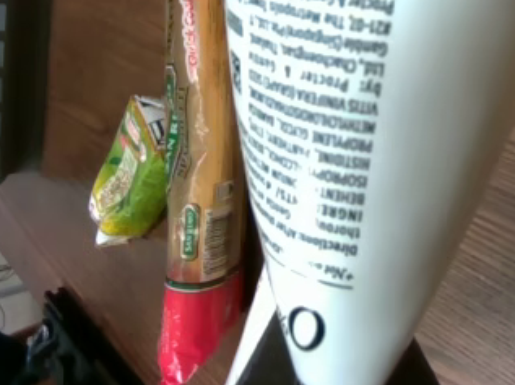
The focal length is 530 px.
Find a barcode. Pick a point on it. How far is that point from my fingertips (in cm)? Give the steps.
Where the fingertips would meet: at (336, 323), depth ~ 9.5 cm
Barcode: at (218, 218), depth ~ 31.0 cm
Forward = object depth - fingertip depth = 31.0 - 9.5 = 21.5 cm
Right of the fingertips ~ -7.0 cm
Down from the fingertips ~ 1.8 cm
Straight-line distance = sqrt(forward**2 + right**2 + down**2) = sqrt(21.5**2 + (-7.0)**2 + 1.8**2) = 22.7 cm
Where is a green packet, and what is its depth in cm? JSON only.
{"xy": [127, 195], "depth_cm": 39.3}
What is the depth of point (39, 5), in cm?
53.5
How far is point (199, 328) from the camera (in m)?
0.310
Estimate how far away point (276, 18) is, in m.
0.051
